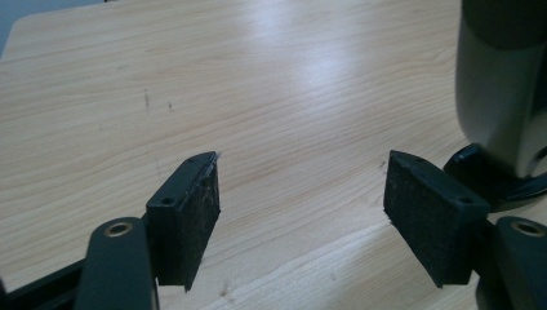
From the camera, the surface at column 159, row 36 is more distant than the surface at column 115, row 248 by 301 millimetres.
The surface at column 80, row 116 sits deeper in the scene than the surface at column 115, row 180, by 48 millimetres.
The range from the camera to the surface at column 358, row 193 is 204 millimetres.
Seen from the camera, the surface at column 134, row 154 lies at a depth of 232 millimetres.
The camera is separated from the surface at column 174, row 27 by 379 millimetres.
